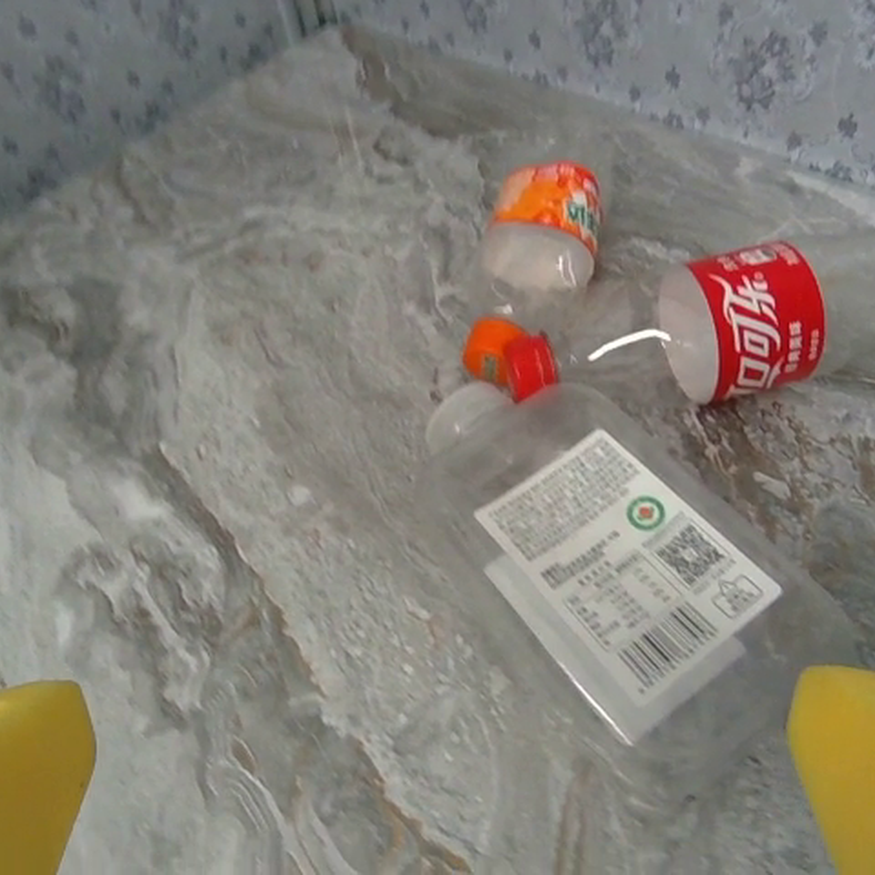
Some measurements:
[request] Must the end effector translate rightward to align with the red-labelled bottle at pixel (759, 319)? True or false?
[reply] true
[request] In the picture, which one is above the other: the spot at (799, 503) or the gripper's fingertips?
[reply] the spot at (799, 503)
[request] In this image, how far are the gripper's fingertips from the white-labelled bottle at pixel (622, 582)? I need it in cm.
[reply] 15.1 centimetres
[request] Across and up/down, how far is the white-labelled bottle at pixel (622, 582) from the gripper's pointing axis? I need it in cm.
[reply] 6.1 centimetres right, then 6.9 centimetres down
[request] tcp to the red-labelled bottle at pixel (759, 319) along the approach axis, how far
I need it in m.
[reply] 0.207 metres
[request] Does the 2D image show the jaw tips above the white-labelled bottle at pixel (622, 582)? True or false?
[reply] false
